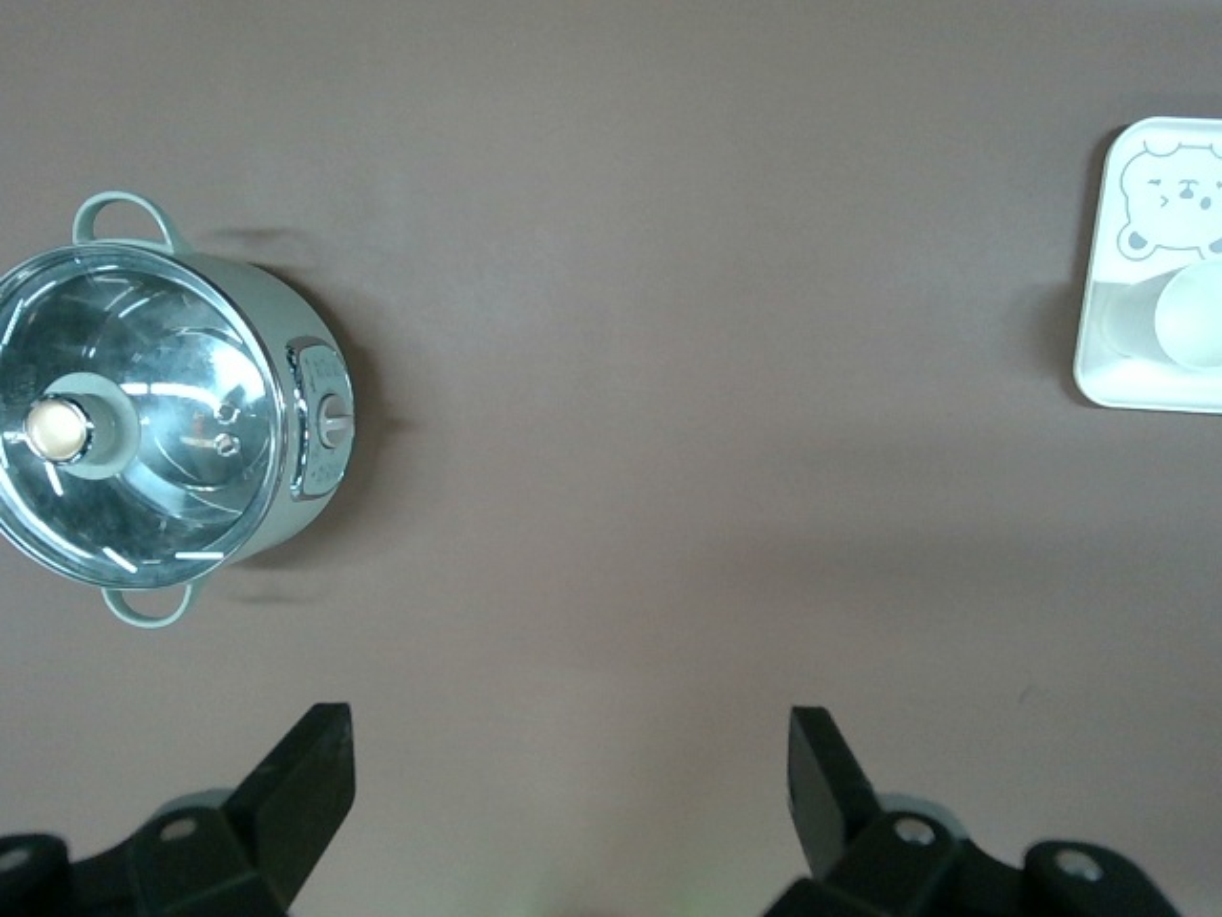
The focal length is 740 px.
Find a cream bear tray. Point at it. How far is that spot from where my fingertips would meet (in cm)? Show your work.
Where the fingertips would meet: at (570, 746), depth ≈ 16.4 cm
Cream bear tray: at (1152, 306), depth ≈ 51.2 cm
Forward = object depth - fingertip depth = 51.2 - 16.4 = 34.8 cm
Right of the fingertips ≈ 38.4 cm
Down from the fingertips ≈ -17.4 cm
Total distance = √(forward² + right² + down²) = √(34.8² + 38.4² + (-17.4)²) = 54.7 cm
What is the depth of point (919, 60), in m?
0.570
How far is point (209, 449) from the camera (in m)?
0.583
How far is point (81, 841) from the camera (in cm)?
71.5
